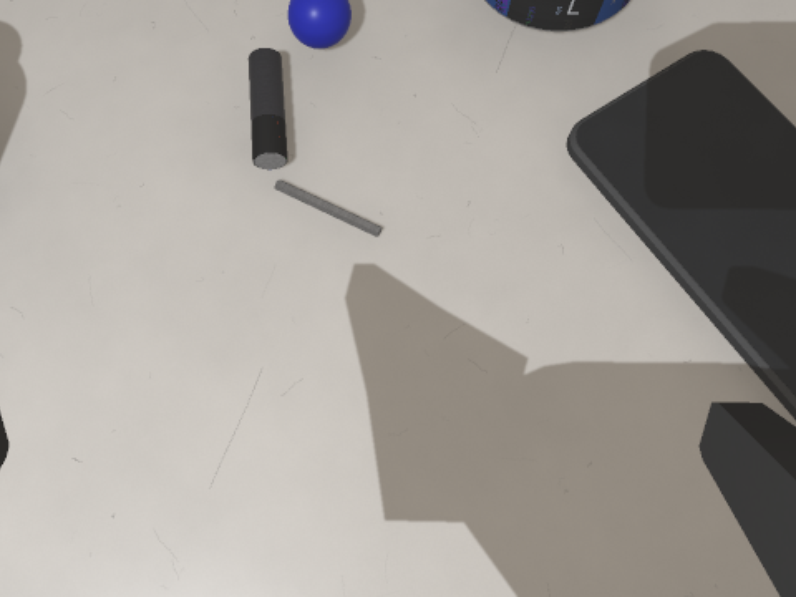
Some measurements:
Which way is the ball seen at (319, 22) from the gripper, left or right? left
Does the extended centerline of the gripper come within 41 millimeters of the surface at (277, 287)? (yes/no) no
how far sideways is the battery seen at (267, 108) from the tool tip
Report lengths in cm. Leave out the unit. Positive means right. -3.2
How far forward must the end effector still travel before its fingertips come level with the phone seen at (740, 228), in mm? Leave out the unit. 161
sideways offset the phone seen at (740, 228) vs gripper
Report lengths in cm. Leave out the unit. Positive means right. +14.6
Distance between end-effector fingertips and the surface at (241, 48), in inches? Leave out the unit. 9.6
